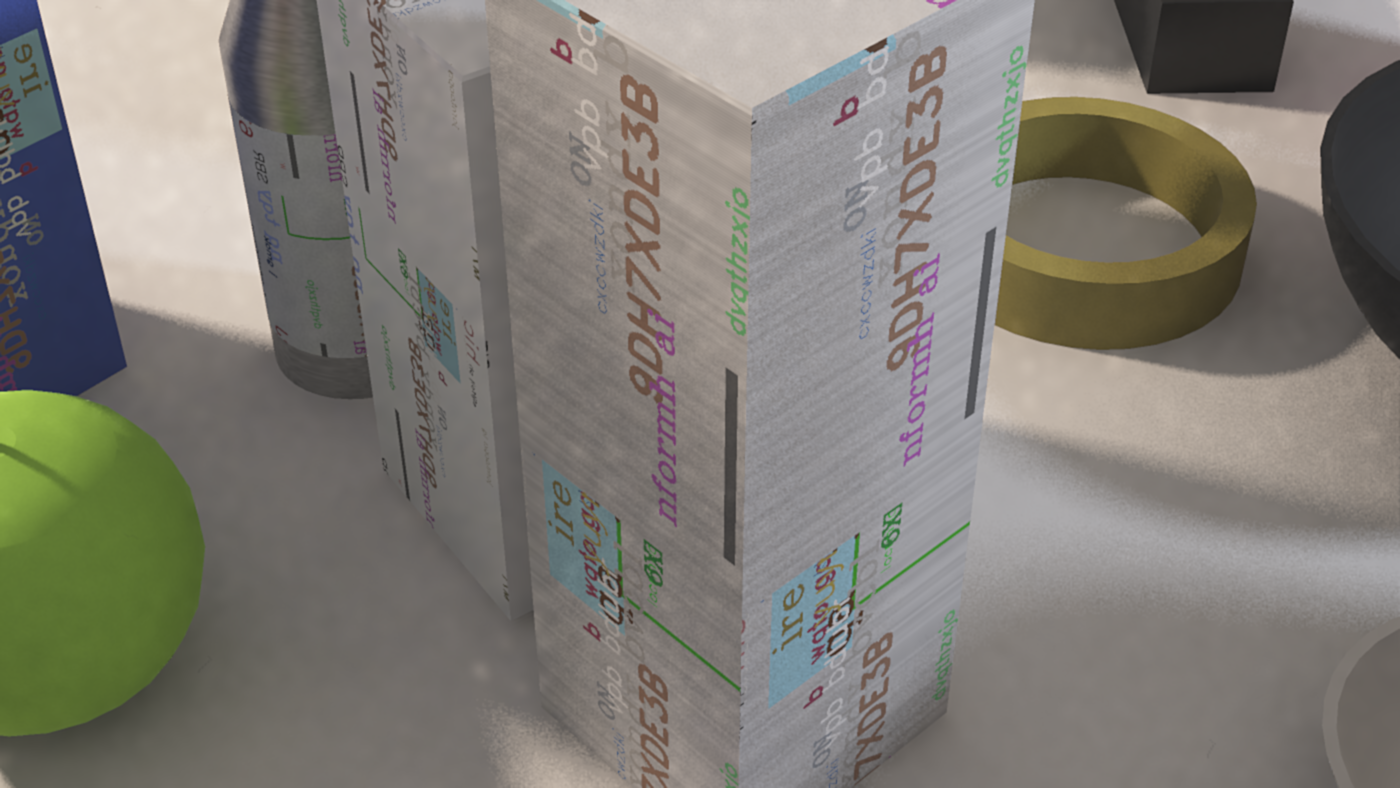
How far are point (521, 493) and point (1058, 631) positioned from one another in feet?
0.45

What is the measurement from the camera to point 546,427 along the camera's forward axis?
1.332ft

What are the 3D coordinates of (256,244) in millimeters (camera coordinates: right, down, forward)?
(-119, -40, 539)

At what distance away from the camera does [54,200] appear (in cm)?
52.1

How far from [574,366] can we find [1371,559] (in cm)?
23.6

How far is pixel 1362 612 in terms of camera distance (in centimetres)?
49.7

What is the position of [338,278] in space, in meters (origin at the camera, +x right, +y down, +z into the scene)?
(-0.095, -0.030, 0.530)

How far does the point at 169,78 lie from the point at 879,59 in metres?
0.42

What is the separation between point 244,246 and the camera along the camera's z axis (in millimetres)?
611

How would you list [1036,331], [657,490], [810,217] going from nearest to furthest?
[810,217] < [657,490] < [1036,331]

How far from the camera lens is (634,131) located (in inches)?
13.13

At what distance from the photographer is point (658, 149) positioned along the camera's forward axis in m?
0.33

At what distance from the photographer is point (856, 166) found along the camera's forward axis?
13.16 inches

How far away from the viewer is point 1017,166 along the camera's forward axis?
631 millimetres

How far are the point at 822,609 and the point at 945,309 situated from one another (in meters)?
0.07

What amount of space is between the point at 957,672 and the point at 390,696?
0.14 metres

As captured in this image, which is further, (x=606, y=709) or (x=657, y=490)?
(x=606, y=709)

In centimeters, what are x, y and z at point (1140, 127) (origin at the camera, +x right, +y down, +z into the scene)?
(13.6, -8.2, 61.9)

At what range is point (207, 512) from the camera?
0.52m

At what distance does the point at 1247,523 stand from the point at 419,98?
24.5cm

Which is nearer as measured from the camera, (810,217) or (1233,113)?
(810,217)

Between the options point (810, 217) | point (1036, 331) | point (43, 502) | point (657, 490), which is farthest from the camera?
point (1036, 331)

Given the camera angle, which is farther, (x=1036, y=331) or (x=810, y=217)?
(x=1036, y=331)
